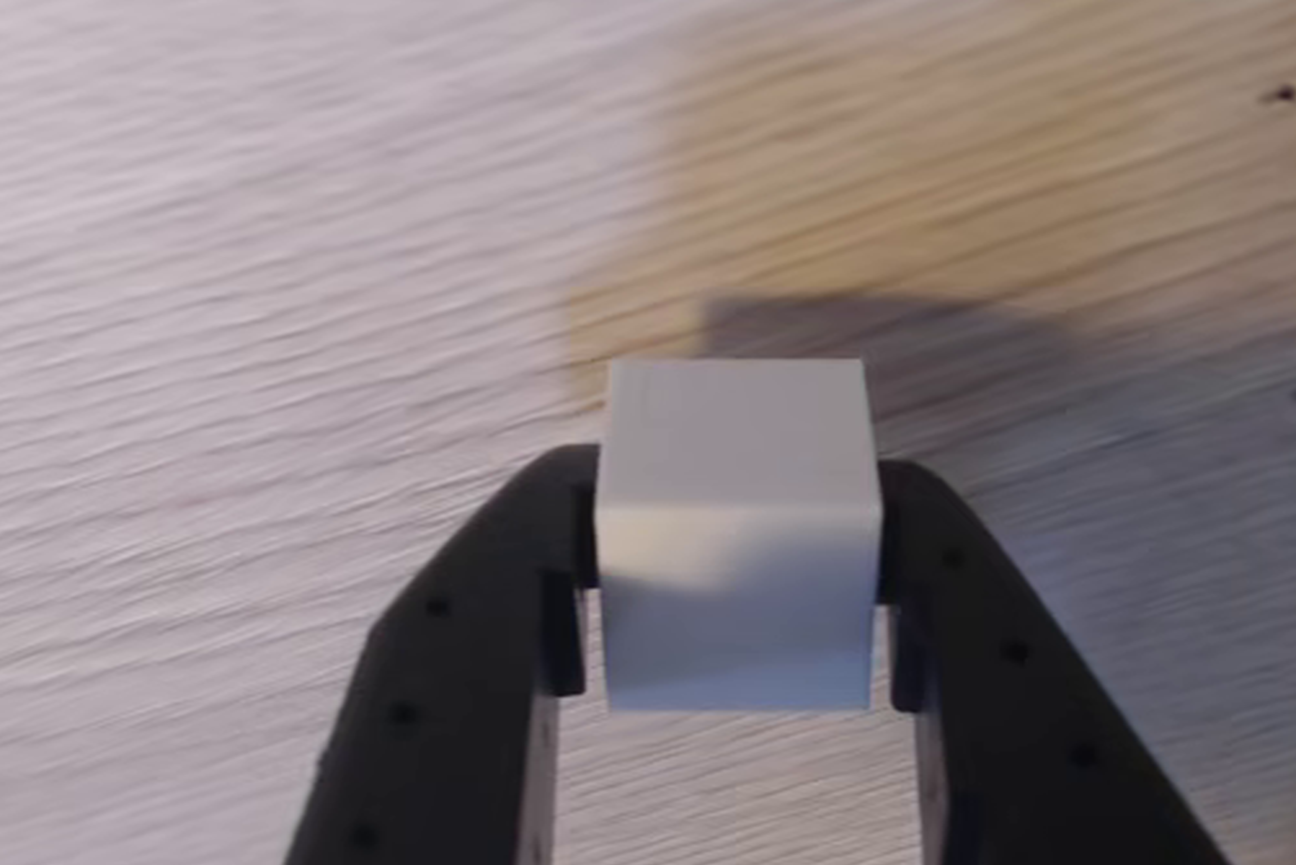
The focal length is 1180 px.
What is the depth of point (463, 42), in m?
0.126
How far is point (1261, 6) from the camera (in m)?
0.124
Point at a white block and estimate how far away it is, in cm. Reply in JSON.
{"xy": [739, 473], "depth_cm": 10.8}
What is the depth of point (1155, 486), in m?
0.146
